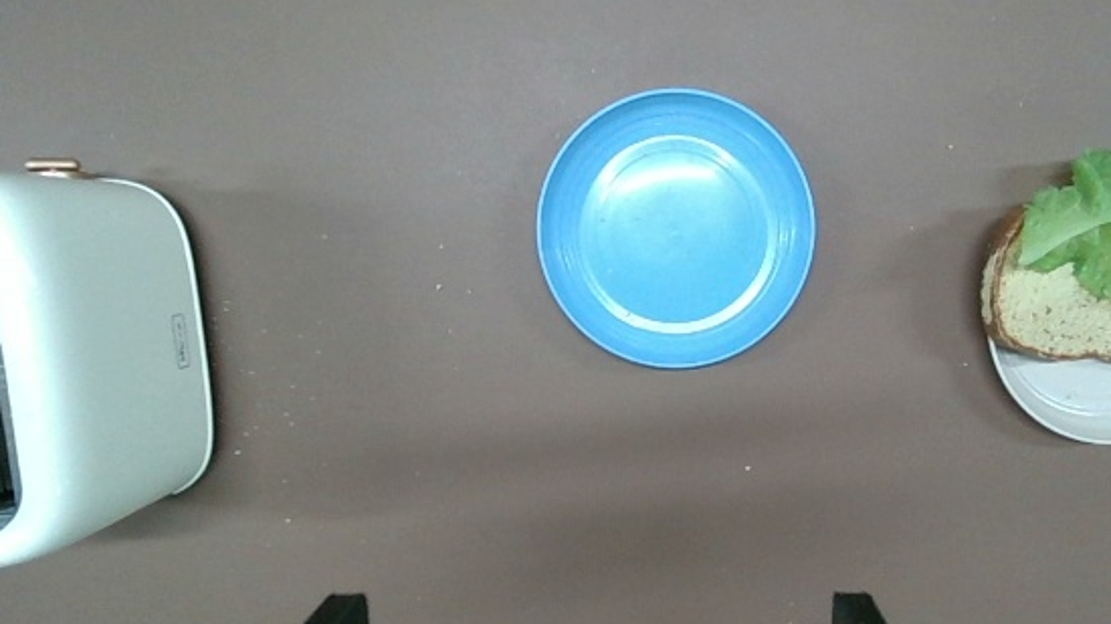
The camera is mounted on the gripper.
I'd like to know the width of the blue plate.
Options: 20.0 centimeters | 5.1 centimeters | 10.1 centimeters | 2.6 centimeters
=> 20.0 centimeters
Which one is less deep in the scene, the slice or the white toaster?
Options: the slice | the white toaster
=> the white toaster
